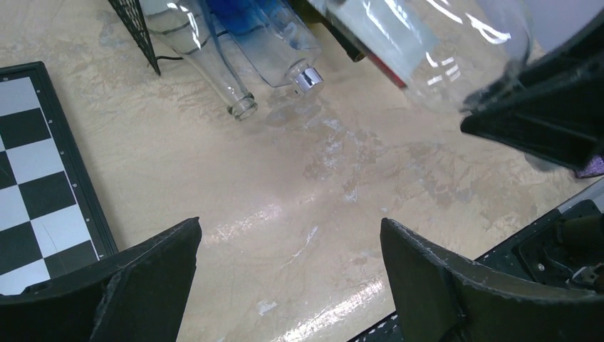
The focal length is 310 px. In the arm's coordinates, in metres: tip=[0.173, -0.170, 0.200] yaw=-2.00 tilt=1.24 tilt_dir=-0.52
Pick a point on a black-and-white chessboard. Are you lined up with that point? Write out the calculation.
Black-and-white chessboard: at (55, 235)
Where the gripper would land, going straight down: (248, 263)
Gap right in the picture ≈ -0.170 m
Gap up in the picture ≈ 0.015 m
Picture right, in the arm's axes = (cos(yaw), sin(yaw)) = (cos(-2.00), sin(-2.00)) = (-0.416, -0.909)
Picture up, in the arm's axes = (-sin(yaw), cos(yaw)) = (0.909, -0.416)
Move = gap right × picture right + gap up × picture up = -0.170 × (-0.416, -0.909) + 0.015 × (0.909, -0.416) = (0.084, 0.148) m
Goal = tip + move = (0.173, -0.170) + (0.084, 0.148) = (0.257, -0.022) m
Distance to move = √(0.084² + 0.148²) = 0.170 m
Lined up (within 0.02 m)? 0.170 ≥ 0.02, so no
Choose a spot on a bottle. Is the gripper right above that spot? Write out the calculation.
Bottle: at (179, 19)
Where the gripper would land, going straight down: (248, 263)
Gap right in the picture ≈ -0.102 m
Gap up in the picture ≈ 0.255 m
Picture right, in the arm's axes = (cos(yaw), sin(yaw)) = (cos(-2.00), sin(-2.00)) = (-0.416, -0.909)
Picture up, in the arm's axes = (-sin(yaw), cos(yaw)) = (0.909, -0.416)
Move = gap right × picture right + gap up × picture up = -0.102 × (-0.416, -0.909) + 0.255 × (0.909, -0.416) = (0.274, -0.013) m
Goal = tip + move = (0.173, -0.170) + (0.274, -0.013) = (0.447, -0.183) m
Distance to move = √(0.274² + (-0.013)²) = 0.274 m
Lined up (within 0.02 m)? 0.274 ≥ 0.02, so no
